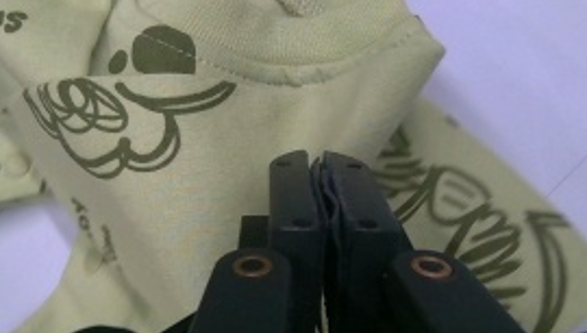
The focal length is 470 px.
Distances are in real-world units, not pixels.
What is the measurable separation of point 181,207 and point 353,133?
0.04 m

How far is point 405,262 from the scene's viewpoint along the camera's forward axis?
0.07 meters

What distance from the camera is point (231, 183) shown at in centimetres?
11.1

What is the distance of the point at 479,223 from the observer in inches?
5.47

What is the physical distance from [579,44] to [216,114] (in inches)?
5.46

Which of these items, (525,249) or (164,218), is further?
(525,249)

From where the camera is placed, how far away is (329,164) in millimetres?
99

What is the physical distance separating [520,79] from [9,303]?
197mm

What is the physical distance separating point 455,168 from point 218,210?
0.07 metres

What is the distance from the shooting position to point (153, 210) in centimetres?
10.6

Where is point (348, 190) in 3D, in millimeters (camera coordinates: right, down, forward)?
(10, 5, 90)

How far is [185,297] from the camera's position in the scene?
0.11m

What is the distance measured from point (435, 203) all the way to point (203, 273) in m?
0.07

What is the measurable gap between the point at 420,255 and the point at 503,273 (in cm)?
7.4

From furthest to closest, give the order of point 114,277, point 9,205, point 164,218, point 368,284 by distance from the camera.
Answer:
point 9,205 > point 114,277 > point 164,218 > point 368,284

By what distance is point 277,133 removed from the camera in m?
0.12

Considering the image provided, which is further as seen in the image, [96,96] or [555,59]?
[555,59]

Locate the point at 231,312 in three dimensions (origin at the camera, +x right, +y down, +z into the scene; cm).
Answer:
(-0.8, 1.9, 6.2)

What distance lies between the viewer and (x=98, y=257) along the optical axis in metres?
0.13

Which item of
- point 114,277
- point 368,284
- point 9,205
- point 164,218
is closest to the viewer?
point 368,284

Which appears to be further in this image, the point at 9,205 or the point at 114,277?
the point at 9,205

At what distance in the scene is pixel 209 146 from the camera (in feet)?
0.37

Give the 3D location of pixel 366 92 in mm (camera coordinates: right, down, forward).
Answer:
(18, -18, 120)
